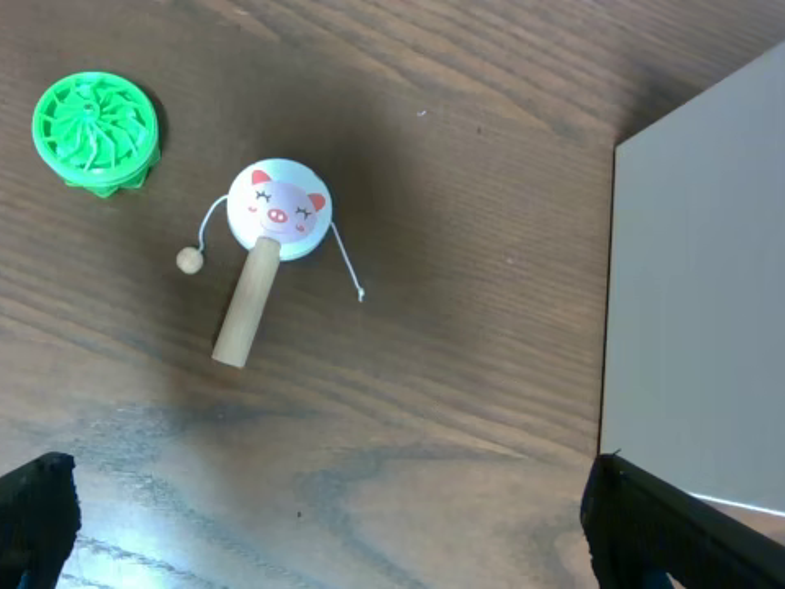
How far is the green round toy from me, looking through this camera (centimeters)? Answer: Approximately 22.6cm.
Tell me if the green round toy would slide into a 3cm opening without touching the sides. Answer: No.
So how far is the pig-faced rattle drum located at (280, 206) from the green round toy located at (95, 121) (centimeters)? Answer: My estimate is 8.7cm.
